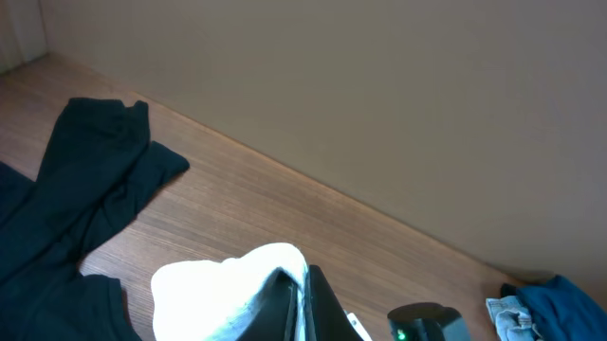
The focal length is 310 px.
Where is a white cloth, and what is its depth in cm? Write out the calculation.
Pixel: (508, 313)
Endpoints: (496, 327), (528, 312)
Size in the image = sqrt((528 - 496)^2 + (327 - 312)^2) = 35 px
Real size: about 6.8 cm
Distance = focal length * real size / size in the image = 310 * 6.8 / 35 = 60.2 cm
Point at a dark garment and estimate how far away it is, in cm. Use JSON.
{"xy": [104, 171], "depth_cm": 49.3}
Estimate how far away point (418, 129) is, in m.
0.55
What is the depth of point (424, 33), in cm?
43.5
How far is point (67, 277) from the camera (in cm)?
38.3
